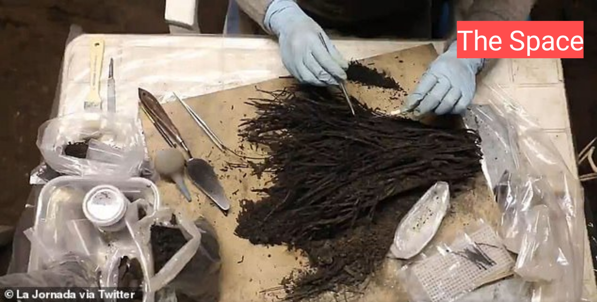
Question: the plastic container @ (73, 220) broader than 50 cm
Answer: no

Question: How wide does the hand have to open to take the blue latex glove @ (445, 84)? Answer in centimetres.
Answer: Best guess: 9.3 cm.

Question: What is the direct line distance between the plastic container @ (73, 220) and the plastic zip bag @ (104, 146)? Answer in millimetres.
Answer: It comes to 157 mm.

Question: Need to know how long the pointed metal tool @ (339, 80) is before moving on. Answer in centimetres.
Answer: It measures roughly 15.0 cm.

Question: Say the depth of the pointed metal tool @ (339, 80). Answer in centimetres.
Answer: The camera is 183.6 cm from the pointed metal tool @ (339, 80).

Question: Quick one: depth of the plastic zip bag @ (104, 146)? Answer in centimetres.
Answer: That's 179.9 cm.

